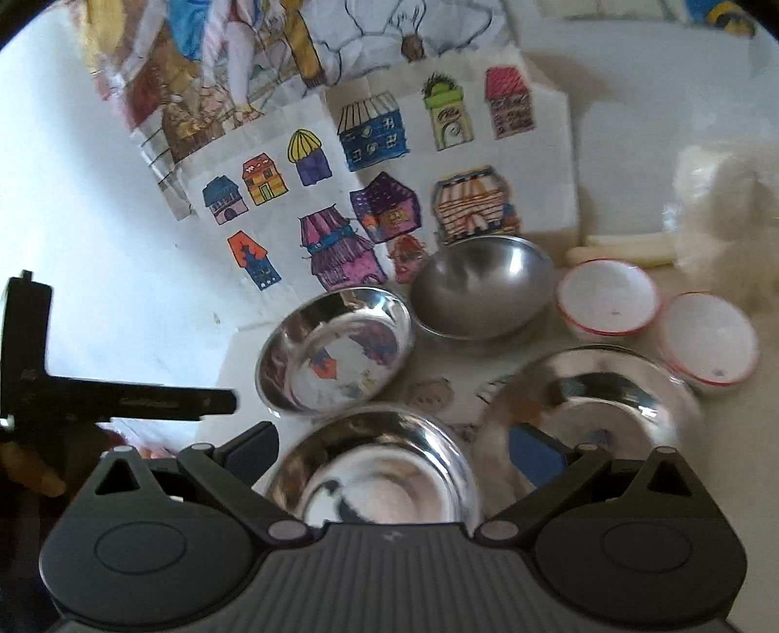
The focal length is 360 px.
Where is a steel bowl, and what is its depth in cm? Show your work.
Position in the image: (480, 288)
Opposite edges: (410, 304), (554, 271)
Span in the image = sqrt((554 - 410)**2 + (304 - 271)**2) = 148 px
Real span ~ 12.5 cm
Distance = focal length * real span / span in the image = 360 * 12.5 / 148 = 30.4 cm
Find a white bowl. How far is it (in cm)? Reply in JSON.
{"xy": [607, 300], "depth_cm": 27.6}
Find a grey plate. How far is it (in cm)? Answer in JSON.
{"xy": [380, 462], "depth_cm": 25.7}
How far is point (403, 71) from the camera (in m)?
0.226
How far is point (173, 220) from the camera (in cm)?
35.0
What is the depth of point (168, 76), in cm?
21.9
